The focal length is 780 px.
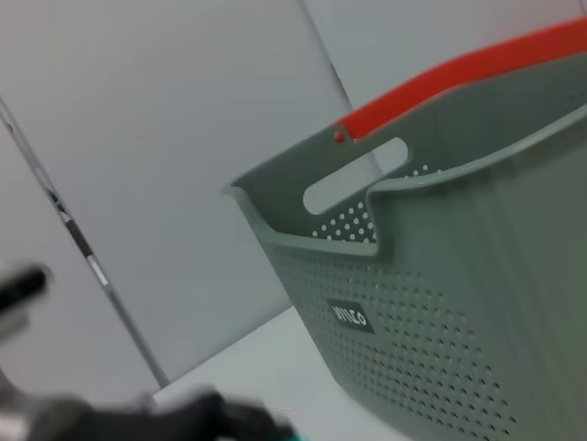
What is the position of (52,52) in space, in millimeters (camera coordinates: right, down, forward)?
(-253, -177, 825)

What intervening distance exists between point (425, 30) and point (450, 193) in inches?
18.46

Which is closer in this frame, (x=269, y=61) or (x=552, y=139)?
(x=552, y=139)

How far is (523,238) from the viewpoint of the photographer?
1.079 ft

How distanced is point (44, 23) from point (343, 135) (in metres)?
0.357

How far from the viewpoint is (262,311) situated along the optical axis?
36.54 inches

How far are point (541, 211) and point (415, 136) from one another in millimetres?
381

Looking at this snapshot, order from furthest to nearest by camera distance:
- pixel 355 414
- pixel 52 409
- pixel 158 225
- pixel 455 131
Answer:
pixel 158 225, pixel 455 131, pixel 355 414, pixel 52 409

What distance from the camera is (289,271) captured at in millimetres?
560

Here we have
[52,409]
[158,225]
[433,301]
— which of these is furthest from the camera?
[158,225]

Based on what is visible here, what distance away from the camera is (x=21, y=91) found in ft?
2.689

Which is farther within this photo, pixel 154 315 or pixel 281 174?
pixel 154 315

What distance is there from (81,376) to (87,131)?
269 millimetres

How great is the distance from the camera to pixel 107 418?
1.495 feet

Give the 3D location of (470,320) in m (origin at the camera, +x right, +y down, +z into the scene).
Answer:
(0.084, 0.048, 0.369)

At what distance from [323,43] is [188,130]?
0.193 m

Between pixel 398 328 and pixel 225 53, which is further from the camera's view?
pixel 225 53

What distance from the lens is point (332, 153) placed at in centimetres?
67.8

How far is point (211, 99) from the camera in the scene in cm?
88.6

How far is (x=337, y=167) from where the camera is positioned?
0.678 meters

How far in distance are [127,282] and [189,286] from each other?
0.070 meters

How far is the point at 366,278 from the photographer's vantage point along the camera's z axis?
438 millimetres

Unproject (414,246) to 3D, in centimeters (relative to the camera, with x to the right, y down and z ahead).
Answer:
(5.8, 1.2, 37.3)
